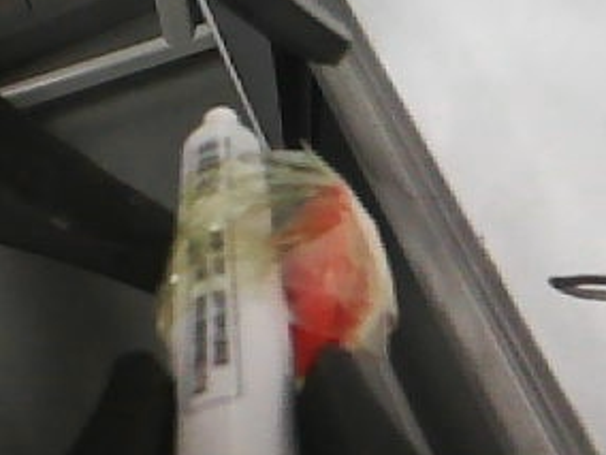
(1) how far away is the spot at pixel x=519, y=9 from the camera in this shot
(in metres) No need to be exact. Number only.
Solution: 0.26
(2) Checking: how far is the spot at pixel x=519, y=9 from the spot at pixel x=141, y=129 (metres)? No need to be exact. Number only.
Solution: 1.12
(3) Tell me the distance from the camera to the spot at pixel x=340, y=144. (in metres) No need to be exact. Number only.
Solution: 0.31
